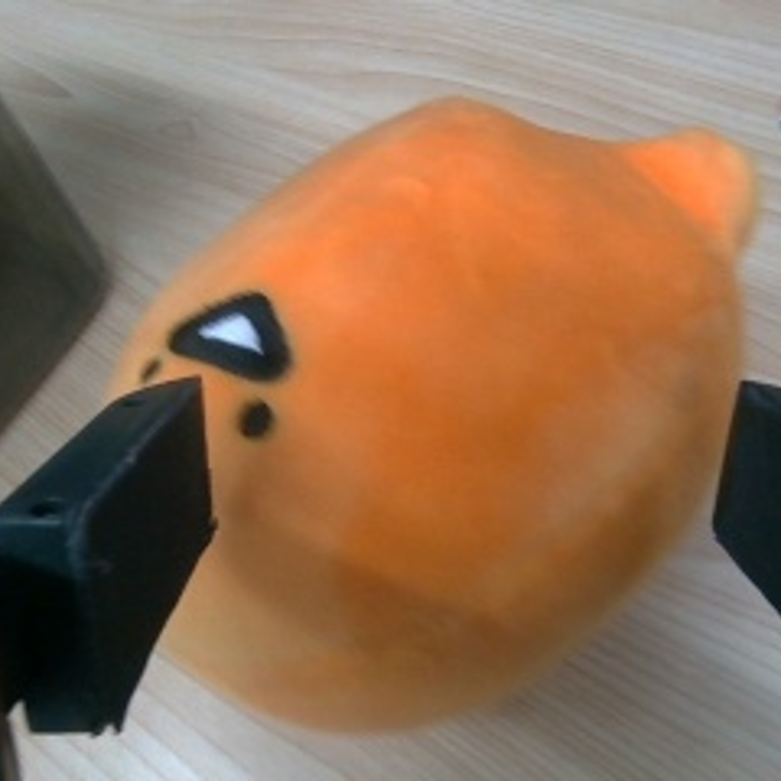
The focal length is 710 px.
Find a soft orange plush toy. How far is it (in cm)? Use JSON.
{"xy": [453, 330], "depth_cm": 11.1}
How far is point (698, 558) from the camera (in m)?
0.181
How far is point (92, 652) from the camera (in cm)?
6.8
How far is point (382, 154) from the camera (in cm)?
13.1
